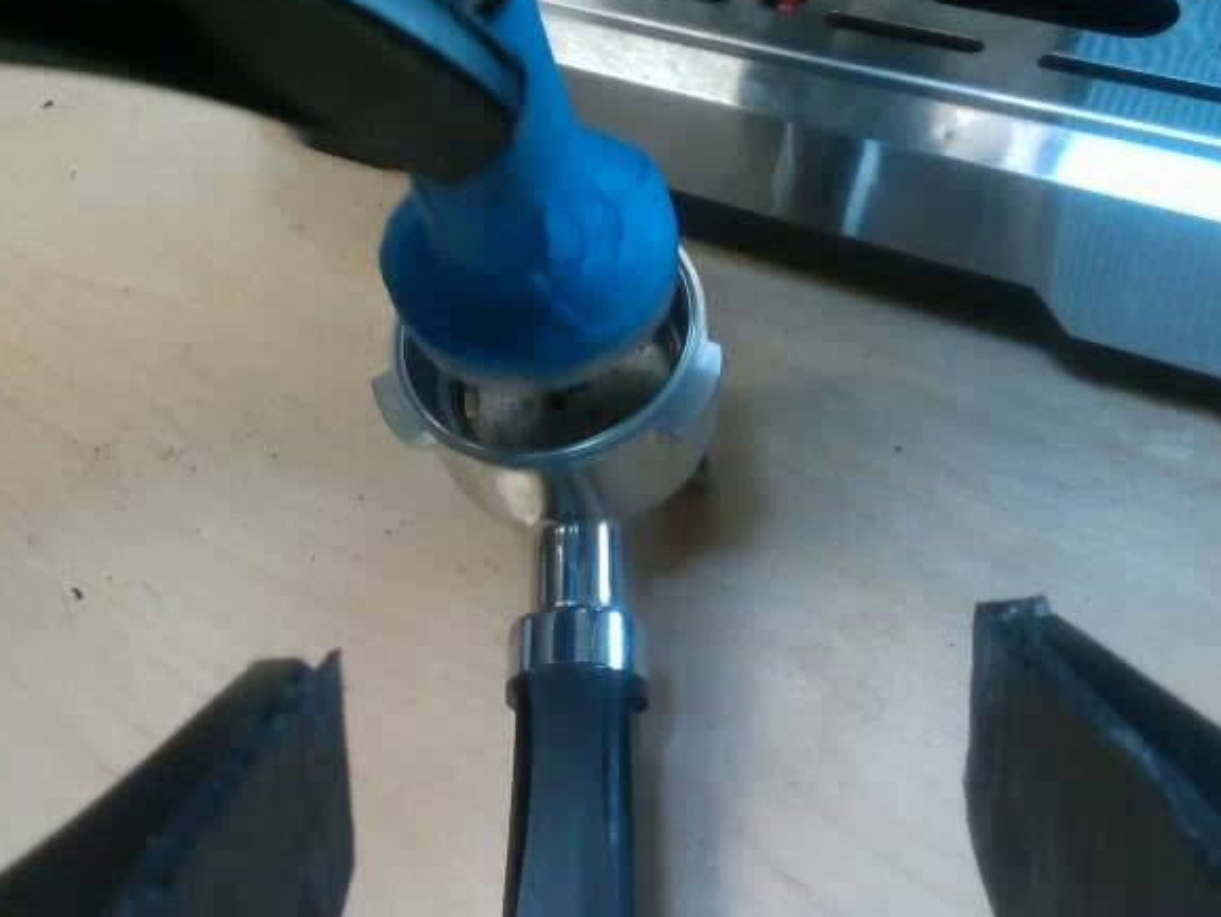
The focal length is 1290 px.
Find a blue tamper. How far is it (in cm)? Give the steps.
Position in the image: (535, 263)
Endpoints: (384, 275), (604, 135)
Span in the image = √((604 - 384)² + (275 - 135)²) = 261 px
Actual span ≈ 4.2 cm
Distance from the camera = focal length × actual span / span in the image = 1290 × 4.2 / 261 = 20.8 cm
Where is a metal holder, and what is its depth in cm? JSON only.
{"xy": [554, 459], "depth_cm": 22.4}
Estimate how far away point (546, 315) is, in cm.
20.2
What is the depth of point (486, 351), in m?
0.20
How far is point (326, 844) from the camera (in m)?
0.11
